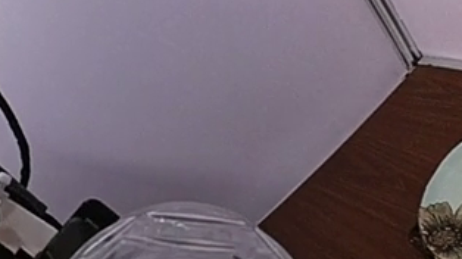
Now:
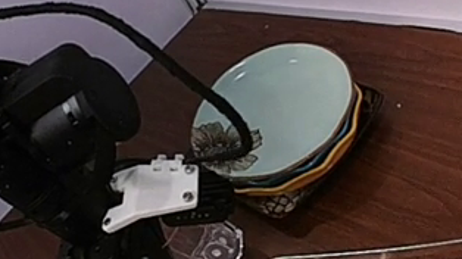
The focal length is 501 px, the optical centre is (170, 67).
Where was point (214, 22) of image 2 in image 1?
[431, 81]
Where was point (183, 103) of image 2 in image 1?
[402, 172]
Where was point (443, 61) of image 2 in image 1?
out of view
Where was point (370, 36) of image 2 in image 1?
out of view
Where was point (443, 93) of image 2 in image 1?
out of view
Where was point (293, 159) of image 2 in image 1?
out of view
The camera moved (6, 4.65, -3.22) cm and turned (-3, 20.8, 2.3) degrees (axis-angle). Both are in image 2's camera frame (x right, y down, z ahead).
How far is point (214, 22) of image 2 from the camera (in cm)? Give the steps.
Match in image 1: (431, 81)
Lens distortion: too large to triangulate
Depth ≈ 90.0 cm
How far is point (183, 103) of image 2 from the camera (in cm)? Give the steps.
Match in image 1: (402, 172)
Lens distortion: too large to triangulate
Depth ≈ 76.2 cm
